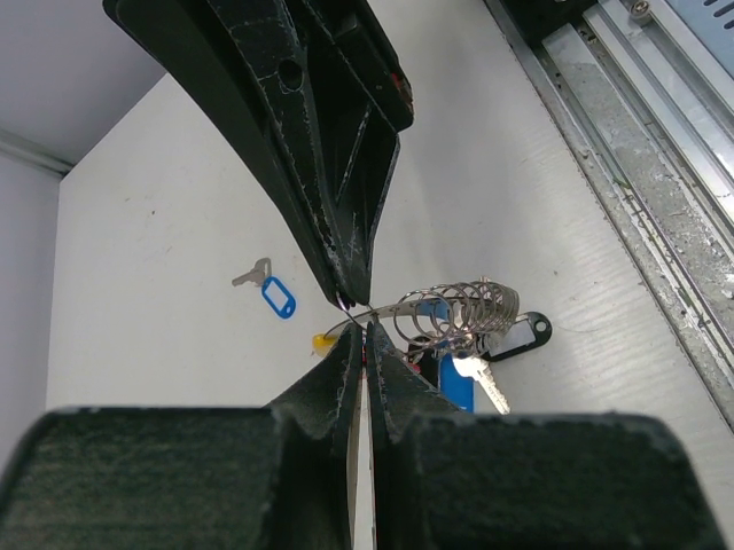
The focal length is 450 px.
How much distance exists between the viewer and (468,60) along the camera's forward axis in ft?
1.166

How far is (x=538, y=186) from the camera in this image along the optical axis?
299 mm

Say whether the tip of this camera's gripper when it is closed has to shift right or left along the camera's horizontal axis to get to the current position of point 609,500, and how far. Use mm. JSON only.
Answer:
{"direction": "right", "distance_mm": 16}

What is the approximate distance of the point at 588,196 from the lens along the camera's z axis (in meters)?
0.279

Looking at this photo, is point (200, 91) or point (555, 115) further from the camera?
point (555, 115)

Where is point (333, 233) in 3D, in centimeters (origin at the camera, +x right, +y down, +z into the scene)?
(-1.2, -1.6, 15.7)

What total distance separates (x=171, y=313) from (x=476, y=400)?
35.4cm

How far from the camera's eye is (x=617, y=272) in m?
0.261

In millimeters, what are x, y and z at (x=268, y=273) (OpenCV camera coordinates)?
(-92, -6, 421)

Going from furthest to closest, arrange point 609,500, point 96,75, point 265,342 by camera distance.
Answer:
point 96,75 > point 265,342 > point 609,500

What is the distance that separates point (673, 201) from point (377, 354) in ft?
0.769

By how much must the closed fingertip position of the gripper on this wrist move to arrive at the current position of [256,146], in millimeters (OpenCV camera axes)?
(-38, -64, 4)

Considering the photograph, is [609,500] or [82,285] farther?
[82,285]

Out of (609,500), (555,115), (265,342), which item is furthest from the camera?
(265,342)

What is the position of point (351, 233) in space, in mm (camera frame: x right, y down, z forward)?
(-6, -17, 167)

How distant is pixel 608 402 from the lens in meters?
0.248

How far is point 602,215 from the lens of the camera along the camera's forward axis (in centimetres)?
27.2

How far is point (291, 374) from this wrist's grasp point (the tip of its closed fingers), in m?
0.245

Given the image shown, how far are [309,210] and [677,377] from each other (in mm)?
212

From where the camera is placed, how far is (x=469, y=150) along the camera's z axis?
33.5 centimetres

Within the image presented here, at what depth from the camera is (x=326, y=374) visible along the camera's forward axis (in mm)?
99

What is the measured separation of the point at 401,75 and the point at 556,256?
156mm

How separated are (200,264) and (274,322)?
140mm

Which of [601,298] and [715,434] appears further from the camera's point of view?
[601,298]

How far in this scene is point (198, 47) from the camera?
0.140 metres

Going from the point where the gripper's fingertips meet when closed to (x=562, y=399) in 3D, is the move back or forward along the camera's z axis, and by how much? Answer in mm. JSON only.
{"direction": "forward", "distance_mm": 111}

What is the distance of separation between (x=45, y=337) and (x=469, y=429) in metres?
0.788
